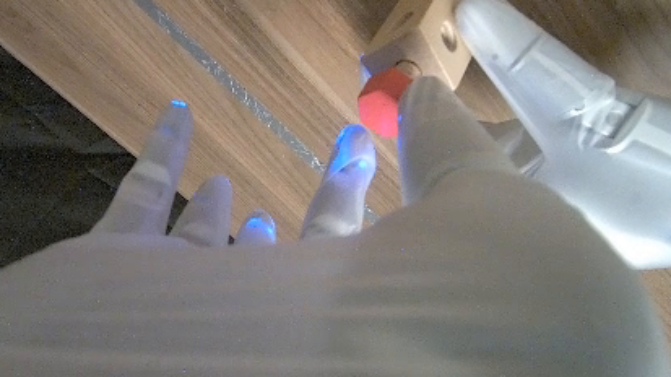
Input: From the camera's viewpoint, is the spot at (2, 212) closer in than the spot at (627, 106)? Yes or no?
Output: No.
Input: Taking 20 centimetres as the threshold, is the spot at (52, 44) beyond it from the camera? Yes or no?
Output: Yes.
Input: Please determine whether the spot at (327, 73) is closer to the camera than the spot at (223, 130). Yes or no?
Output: Yes.
